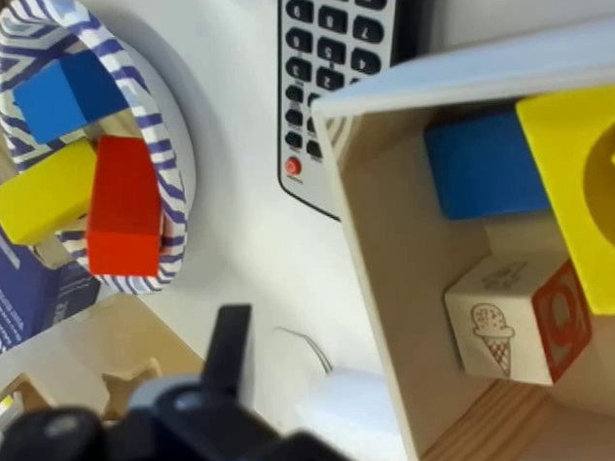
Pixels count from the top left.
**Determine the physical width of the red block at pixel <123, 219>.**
29 millimeters

